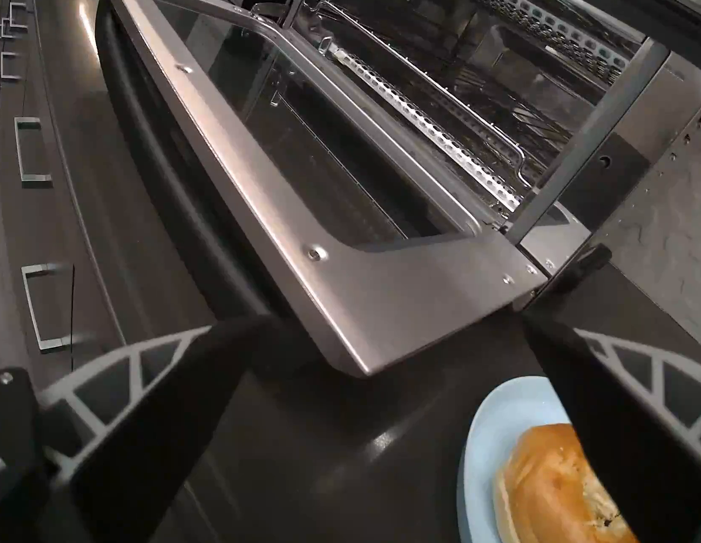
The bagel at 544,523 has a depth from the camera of 16.8 centimetres.
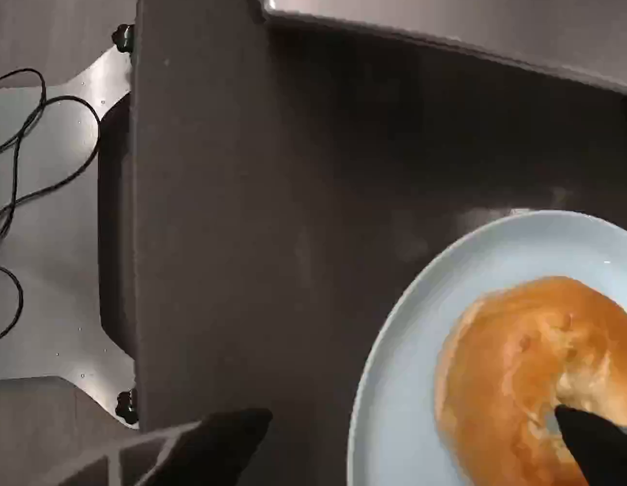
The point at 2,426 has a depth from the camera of 86.7 centimetres.
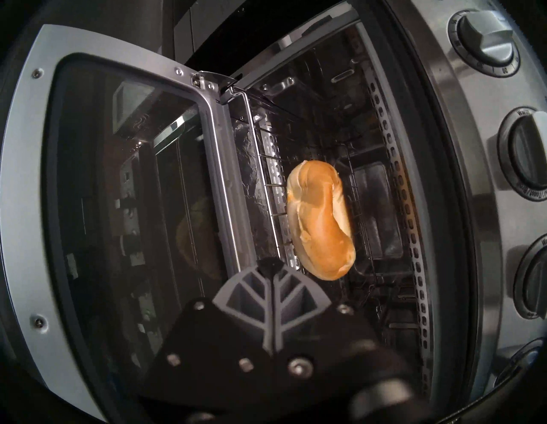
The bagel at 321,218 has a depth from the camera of 15.4 centimetres.
